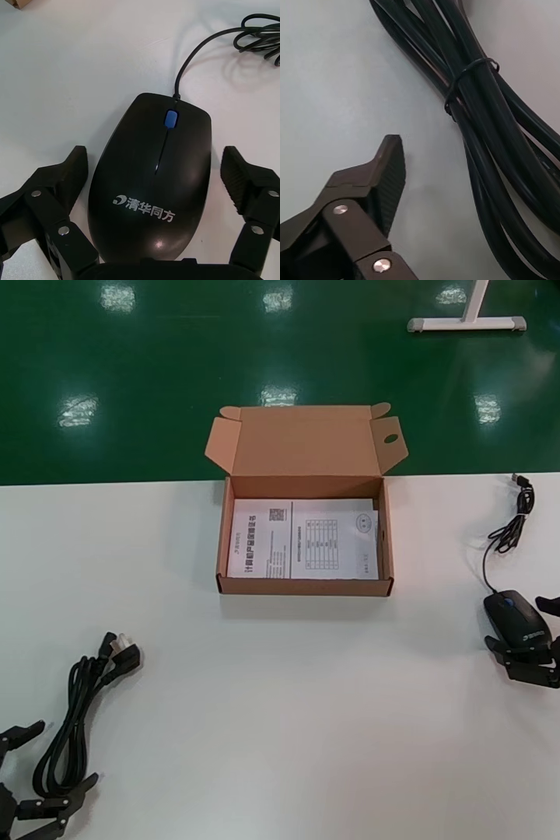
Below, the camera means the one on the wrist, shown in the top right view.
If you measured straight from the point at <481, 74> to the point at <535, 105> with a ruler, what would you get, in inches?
The distance is about 2.1 in.

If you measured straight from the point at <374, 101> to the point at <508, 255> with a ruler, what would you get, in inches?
The distance is about 4.0 in.

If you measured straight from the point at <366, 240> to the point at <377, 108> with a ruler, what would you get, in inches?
The distance is about 4.1 in.

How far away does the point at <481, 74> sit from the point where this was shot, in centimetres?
About 14.3 cm.

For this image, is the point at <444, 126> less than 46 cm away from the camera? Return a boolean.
True

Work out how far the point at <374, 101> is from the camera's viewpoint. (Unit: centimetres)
20.0 cm or so.

